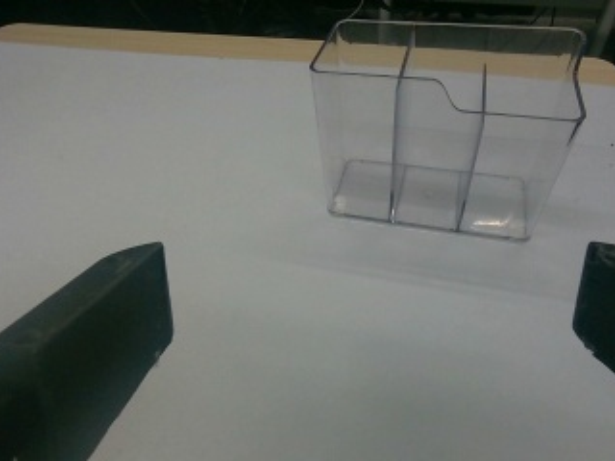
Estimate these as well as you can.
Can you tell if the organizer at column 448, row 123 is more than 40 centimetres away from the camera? no
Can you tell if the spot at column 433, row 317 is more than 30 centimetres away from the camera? no
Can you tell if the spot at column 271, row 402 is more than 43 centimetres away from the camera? no
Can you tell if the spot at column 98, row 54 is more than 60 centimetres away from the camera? no
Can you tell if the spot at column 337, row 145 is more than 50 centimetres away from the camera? no
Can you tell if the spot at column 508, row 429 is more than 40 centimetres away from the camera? no
